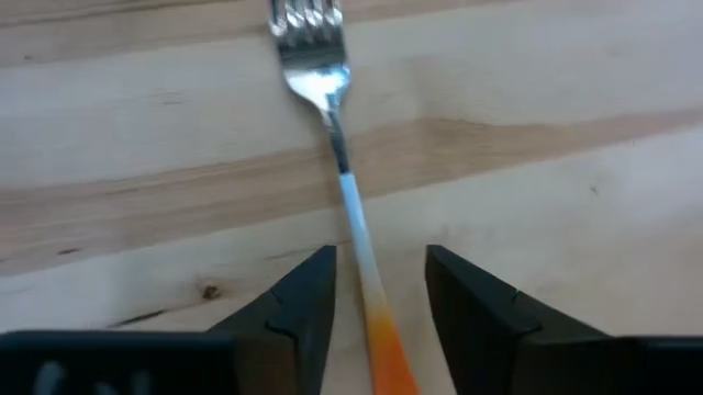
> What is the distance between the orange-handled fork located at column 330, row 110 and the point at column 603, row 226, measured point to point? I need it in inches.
approx. 4.2in
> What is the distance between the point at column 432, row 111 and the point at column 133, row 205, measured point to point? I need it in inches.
approx. 3.8in
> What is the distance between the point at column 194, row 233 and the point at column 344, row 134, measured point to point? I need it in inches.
approx. 2.1in
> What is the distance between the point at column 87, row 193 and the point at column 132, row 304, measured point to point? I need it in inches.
approx. 1.3in
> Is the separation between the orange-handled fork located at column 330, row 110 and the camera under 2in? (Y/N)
N
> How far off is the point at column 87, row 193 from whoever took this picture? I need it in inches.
approx. 4.0in
